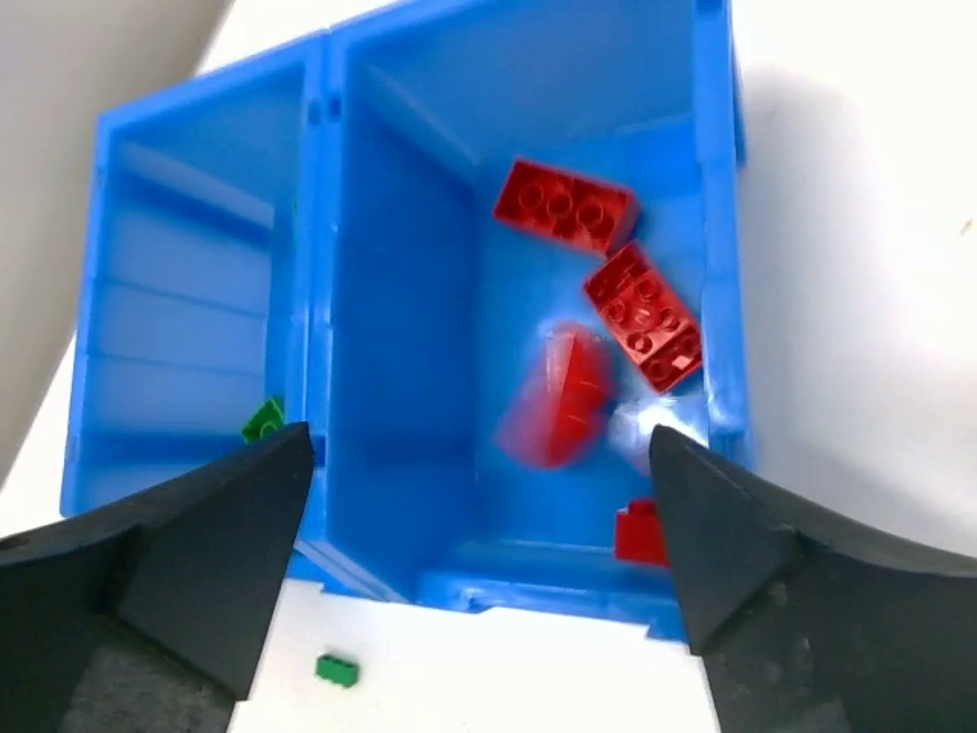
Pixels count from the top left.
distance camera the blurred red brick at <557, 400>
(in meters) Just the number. 0.262
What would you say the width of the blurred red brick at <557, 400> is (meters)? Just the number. 0.046
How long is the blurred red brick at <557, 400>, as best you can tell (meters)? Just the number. 0.069
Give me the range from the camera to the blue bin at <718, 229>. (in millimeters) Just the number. 166
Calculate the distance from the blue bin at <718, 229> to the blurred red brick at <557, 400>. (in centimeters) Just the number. 11.6
